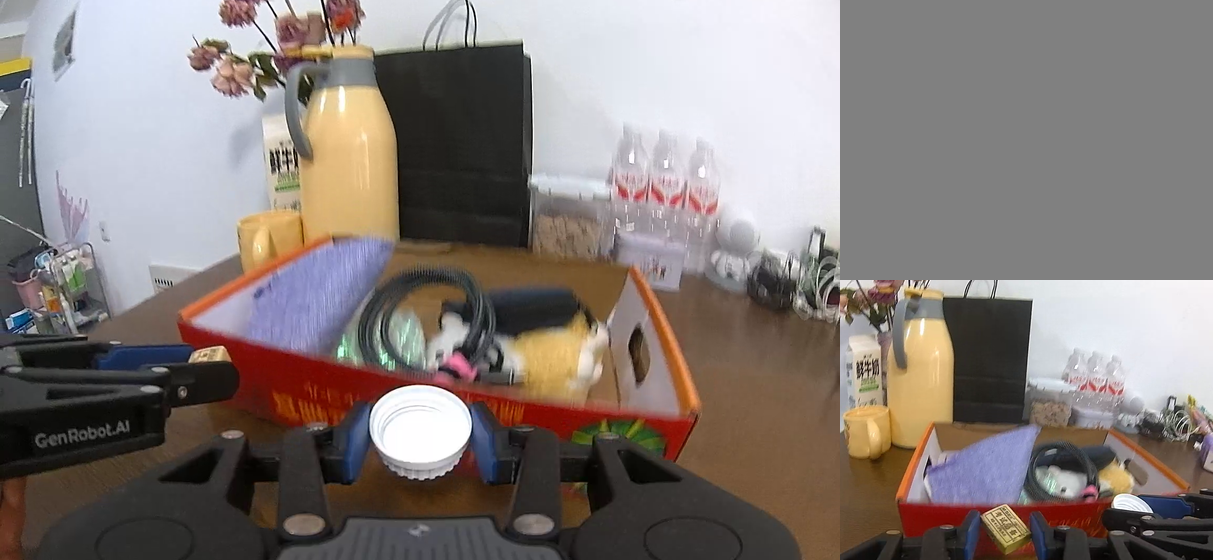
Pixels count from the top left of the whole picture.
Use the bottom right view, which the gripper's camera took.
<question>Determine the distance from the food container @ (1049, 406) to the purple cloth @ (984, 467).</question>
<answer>Somewhere around 0.392 m.</answer>
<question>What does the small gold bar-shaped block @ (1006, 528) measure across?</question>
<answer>Something like 0.021 m.</answer>
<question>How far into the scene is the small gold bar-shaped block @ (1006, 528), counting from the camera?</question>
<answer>It's roughly 0.146 m from the lens.</answer>
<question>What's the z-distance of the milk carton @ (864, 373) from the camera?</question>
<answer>Maybe 0.468 m.</answer>
